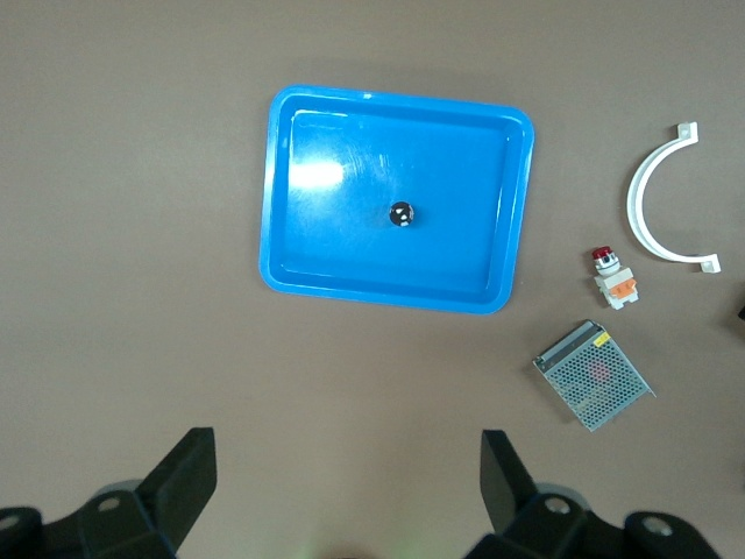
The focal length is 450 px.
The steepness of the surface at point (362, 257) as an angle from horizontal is 0 deg.
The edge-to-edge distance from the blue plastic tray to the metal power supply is 3.7 inches.
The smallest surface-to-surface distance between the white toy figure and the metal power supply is 1.1 inches.
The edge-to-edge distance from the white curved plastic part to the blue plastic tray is 5.4 inches.
